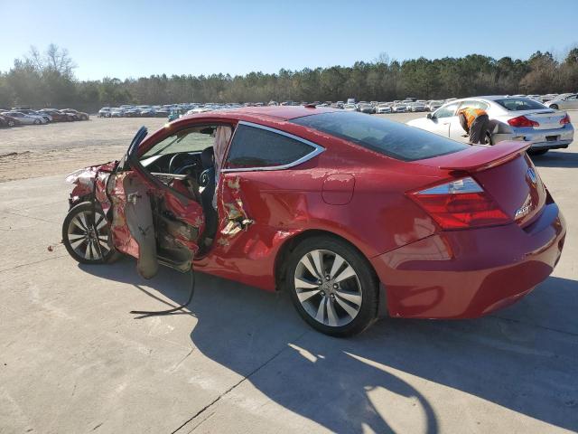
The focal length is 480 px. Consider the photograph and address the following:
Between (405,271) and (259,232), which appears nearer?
(405,271)

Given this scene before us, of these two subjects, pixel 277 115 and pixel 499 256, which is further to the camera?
pixel 277 115

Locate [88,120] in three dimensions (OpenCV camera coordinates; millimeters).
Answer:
(-27024, -12935, 64000)

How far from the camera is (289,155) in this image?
3381mm

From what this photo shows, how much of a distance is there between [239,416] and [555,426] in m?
1.62

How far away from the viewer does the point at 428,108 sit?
222ft

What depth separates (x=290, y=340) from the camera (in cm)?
333

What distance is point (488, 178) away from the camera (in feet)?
9.33

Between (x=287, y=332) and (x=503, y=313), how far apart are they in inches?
64.2

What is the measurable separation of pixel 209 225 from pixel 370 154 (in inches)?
60.7

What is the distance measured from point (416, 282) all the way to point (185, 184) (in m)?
2.24

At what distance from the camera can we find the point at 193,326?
3.60 m

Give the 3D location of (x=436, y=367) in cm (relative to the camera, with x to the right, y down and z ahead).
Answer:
(91, 93, 293)

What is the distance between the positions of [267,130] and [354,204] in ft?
3.25

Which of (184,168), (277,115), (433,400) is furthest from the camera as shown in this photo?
(184,168)

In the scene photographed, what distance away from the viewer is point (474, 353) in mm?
3059

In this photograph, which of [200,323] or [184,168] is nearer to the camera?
[200,323]

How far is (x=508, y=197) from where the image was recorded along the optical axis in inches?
113

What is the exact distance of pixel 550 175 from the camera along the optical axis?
339 inches

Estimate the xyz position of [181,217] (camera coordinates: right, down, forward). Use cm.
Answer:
(-90, 0, 396)

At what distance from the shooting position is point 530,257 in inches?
111

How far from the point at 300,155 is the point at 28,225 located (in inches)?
199

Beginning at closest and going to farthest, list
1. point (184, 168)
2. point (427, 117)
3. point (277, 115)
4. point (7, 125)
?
point (277, 115) < point (184, 168) < point (427, 117) < point (7, 125)
